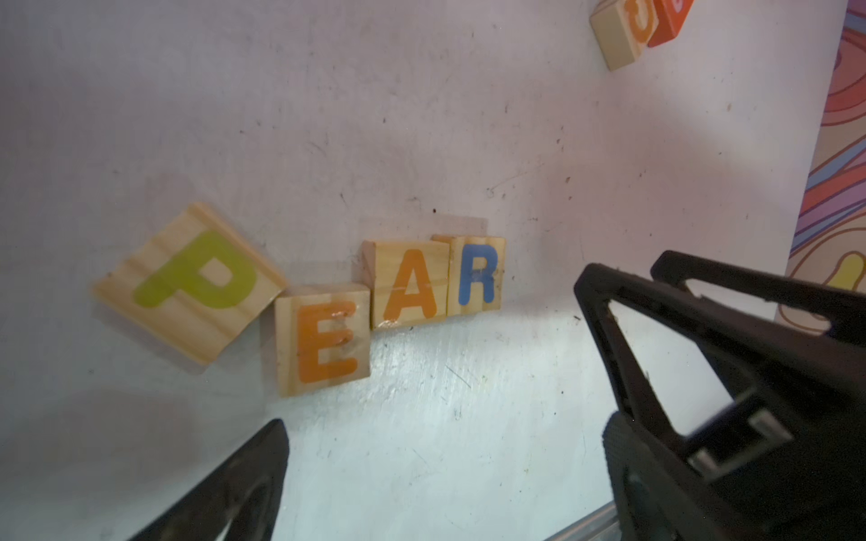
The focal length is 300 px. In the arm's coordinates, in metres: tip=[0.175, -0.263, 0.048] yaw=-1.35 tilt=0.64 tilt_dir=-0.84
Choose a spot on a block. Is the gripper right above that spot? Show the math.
Block: pixel (409, 283)
Where the gripper would land: (385, 382)
Offset right in the picture ≈ 0.004 m
Offset up in the picture ≈ 0.042 m
Picture right, in the arm's axes = (cos(yaw), sin(yaw)) = (cos(-1.35), sin(-1.35)) = (0.219, -0.976)
Picture up, in the arm's axes = (-sin(yaw), cos(yaw)) = (0.976, 0.219)
Move = offset right · picture right + offset up · picture up = 0.004 · (0.219, -0.976) + 0.042 · (0.976, 0.219) = (0.042, 0.005) m
New position = tip + move = (0.175, -0.263) + (0.042, 0.005) = (0.217, -0.258) m
Length of the move = √(0.042² + 0.005²) = 0.042 m
Lined up (within 0.02 m)? 0.042 ≥ 0.02, so no
